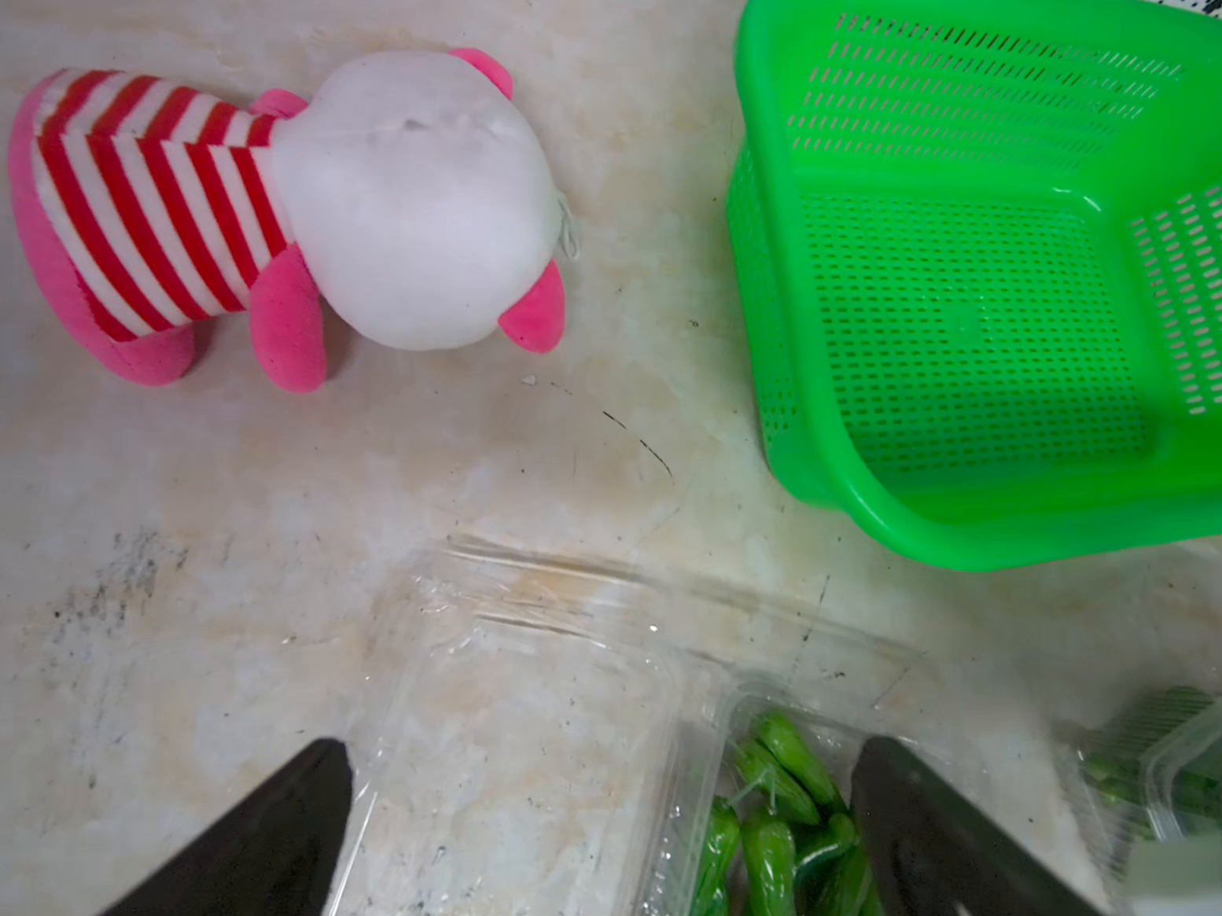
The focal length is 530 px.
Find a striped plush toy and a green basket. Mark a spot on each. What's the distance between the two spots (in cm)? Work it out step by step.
Striped plush toy: pixel (195, 207), depth ≈ 18.4 cm
Green basket: pixel (1039, 201), depth ≈ 37.9 cm
Offset in the image plane ≈ 46.5 cm
Depth offset = 37.9 - 18.4 = 19.5 cm
Total distance = √(offset in the image plane² + depth offset²) = √(46.5² + 19.5²) = 50.4 cm
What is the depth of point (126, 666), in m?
0.212
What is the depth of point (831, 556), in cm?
29.1
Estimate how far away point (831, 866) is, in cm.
24.1
